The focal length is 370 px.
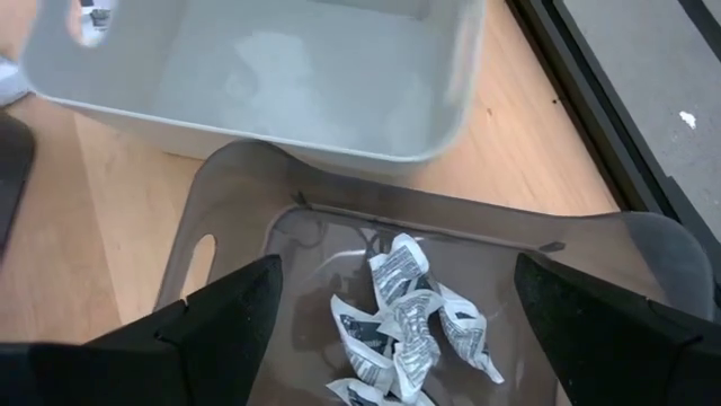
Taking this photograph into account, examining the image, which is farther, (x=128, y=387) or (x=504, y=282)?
(x=504, y=282)

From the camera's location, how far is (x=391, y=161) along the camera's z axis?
147mm

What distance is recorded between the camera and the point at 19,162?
0.232m

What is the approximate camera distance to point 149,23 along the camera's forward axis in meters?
0.228

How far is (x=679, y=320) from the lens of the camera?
0.214 feet

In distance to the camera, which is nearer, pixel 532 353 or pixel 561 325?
pixel 561 325

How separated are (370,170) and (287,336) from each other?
109mm

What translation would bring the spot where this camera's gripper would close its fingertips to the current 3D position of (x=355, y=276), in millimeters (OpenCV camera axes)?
(-14, 23, 103)

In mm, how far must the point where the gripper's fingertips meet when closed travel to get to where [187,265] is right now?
87

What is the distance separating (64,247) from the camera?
0.726 feet

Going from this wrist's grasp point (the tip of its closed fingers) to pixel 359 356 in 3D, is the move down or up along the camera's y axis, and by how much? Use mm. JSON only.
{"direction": "down", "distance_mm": 58}

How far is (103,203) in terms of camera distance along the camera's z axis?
0.745ft

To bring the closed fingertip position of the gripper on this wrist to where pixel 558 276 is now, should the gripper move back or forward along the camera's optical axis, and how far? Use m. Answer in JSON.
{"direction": "back", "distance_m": 0.022}

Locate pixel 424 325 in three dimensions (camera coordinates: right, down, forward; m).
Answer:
(0.031, 0.059, 0.179)

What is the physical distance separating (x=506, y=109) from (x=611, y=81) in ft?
0.201

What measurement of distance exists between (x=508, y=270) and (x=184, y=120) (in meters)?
0.222

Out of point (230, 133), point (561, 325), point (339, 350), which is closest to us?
point (561, 325)

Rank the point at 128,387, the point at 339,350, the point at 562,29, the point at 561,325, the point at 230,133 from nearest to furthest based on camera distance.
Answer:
the point at 128,387 < the point at 561,325 < the point at 230,133 < the point at 339,350 < the point at 562,29

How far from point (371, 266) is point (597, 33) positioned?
0.678ft

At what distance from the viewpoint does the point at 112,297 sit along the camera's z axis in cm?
21.4

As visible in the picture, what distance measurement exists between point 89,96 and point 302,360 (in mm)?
180

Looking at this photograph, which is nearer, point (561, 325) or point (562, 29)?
point (561, 325)

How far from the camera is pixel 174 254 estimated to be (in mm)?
138

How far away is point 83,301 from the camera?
0.702 feet

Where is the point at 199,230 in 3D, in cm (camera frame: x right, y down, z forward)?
(-6.6, 1.1, 14.9)

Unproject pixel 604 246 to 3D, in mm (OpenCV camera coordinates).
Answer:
(112, 19, 167)

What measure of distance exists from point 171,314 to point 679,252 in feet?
0.550
